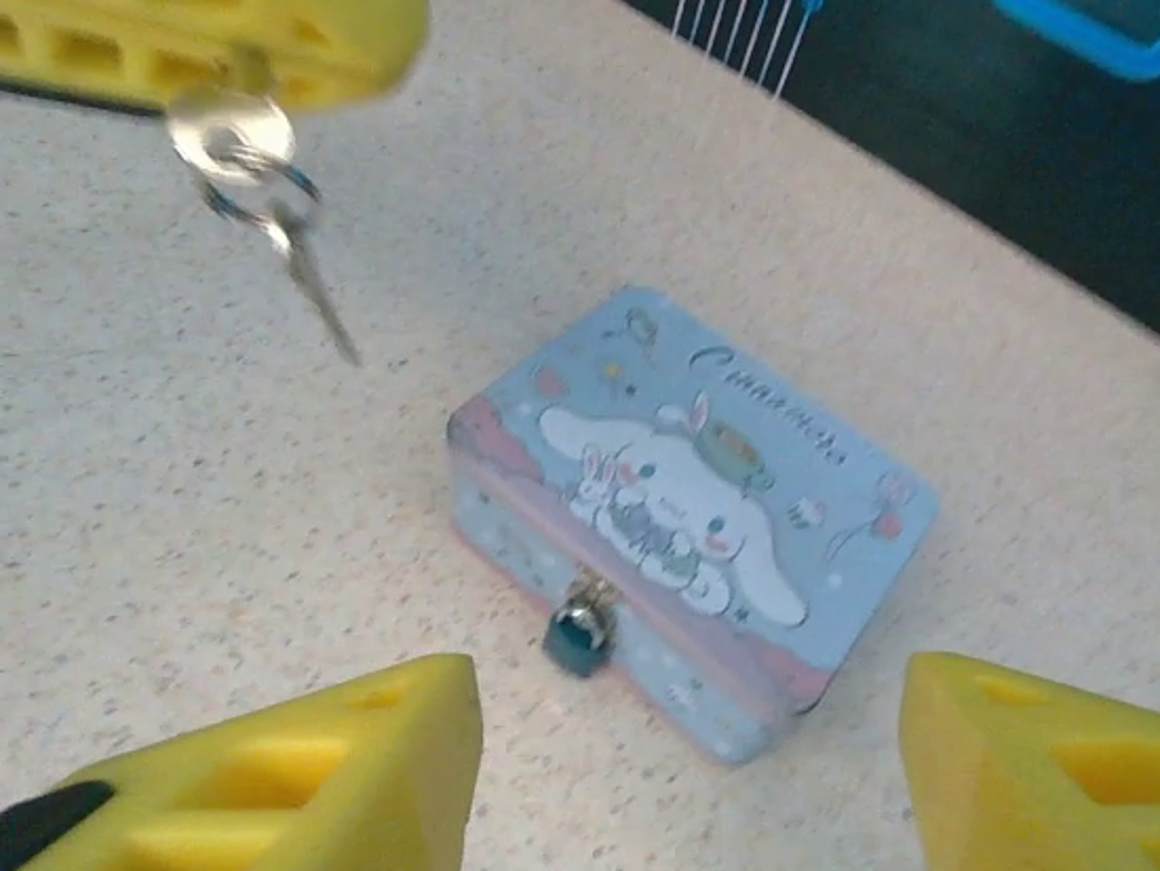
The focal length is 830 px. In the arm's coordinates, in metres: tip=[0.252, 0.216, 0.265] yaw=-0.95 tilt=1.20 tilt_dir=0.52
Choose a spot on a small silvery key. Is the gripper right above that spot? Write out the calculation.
Small silvery key: pixel (233, 136)
Going straight down, the gripper lands: below the image
Gap right in the image ≈ -0.066 m
Gap up in the image ≈ 0.059 m
Image right, in the arm's axes = (cos(yaw), sin(yaw)) = (cos(-0.95), sin(-0.95)) = (0.582, -0.813)
Image up, in the arm's axes = (-sin(yaw), cos(yaw)) = (0.813, 0.582)
Move = gap right × image right + gap up × image up = -0.066 × (0.582, -0.813) + 0.059 × (0.813, 0.582) = (0.010, 0.088) m
Goal = tip + move = (0.252, 0.216) + (0.010, 0.088) = (0.262, 0.304) m
Length of the move = √(0.010² + 0.088²) = 0.089 m
Lined up (within 0.02 m)? 0.089 ≥ 0.02, so no
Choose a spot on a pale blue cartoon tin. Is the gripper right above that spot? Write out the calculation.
Pale blue cartoon tin: pixel (709, 536)
Going straight down, the gripper lands: below the image
Gap right in the image ≈ 0.053 m
Gap up in the image ≈ 0.132 m
Image right, in the arm's axes = (cos(yaw), sin(yaw)) = (cos(-0.95), sin(-0.95)) = (0.582, -0.813)
Image up, in the arm's axes = (-sin(yaw), cos(yaw)) = (0.813, 0.582)
Move = gap right × image right + gap up × image up = 0.053 × (0.582, -0.813) + 0.132 × (0.813, 0.582) = (0.138, 0.034) m
Goal = tip + move = (0.252, 0.216) + (0.138, 0.034) = (0.390, 0.250) m
Length of the move = √(0.138² + 0.034²) = 0.142 m
Lined up (within 0.02 m)? 0.142 ≥ 0.02, so no
